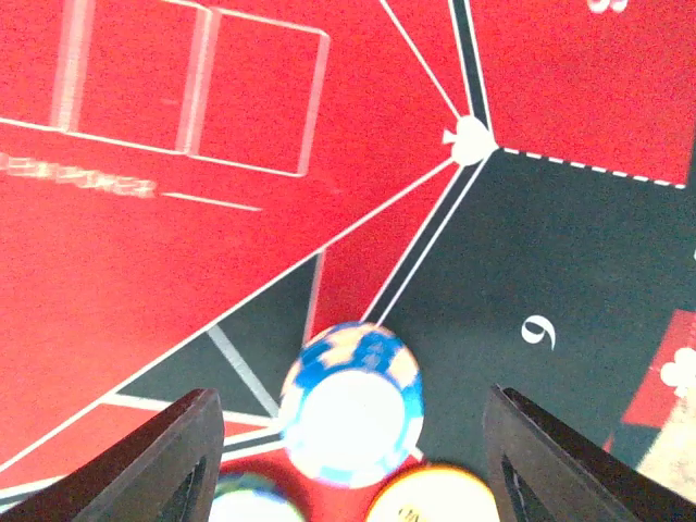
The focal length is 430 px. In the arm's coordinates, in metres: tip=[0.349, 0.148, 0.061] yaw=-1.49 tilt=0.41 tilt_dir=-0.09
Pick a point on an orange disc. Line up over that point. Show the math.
Orange disc: pixel (435, 496)
Spot straight below the gripper: (346, 382)
Offset right in the picture ≈ 0.031 m
Offset up in the picture ≈ -0.045 m
Picture right, in the arm's axes = (cos(yaw), sin(yaw)) = (cos(-1.49), sin(-1.49)) = (0.081, -0.997)
Picture up, in the arm's axes = (-sin(yaw), cos(yaw)) = (0.997, 0.081)
Move = offset right · picture right + offset up · picture up = 0.031 · (0.081, -0.997) + (-0.045) · (0.997, 0.081) = (-0.042, -0.035) m
Target = tip + move = (0.349, 0.148) + (-0.042, -0.035) = (0.307, 0.113) m
Distance to move = √((-0.042)² + (-0.035)²) = 0.055 m
Lined up already (within 0.02 m)? 0.055 ≥ 0.02, so no
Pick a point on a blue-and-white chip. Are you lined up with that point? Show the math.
Blue-and-white chip: pixel (353, 402)
Spot straight below the gripper: (346, 382)
Offset right in the picture ≈ 0.003 m
Offset up in the picture ≈ -0.006 m
Picture right, in the arm's axes = (cos(yaw), sin(yaw)) = (cos(-1.49), sin(-1.49)) = (0.081, -0.997)
Picture up, in the arm's axes = (-sin(yaw), cos(yaw)) = (0.997, 0.081)
Move = offset right · picture right + offset up · picture up = 0.003 · (0.081, -0.997) + (-0.006) · (0.997, 0.081) = (-0.006, -0.003) m
Target = tip + move = (0.349, 0.148) + (-0.006, -0.003) = (0.343, 0.145) m
Distance to move = √((-0.006)² + (-0.003)²) = 0.007 m
Lined up (within 0.02 m)? 0.007 < 0.02, so yes
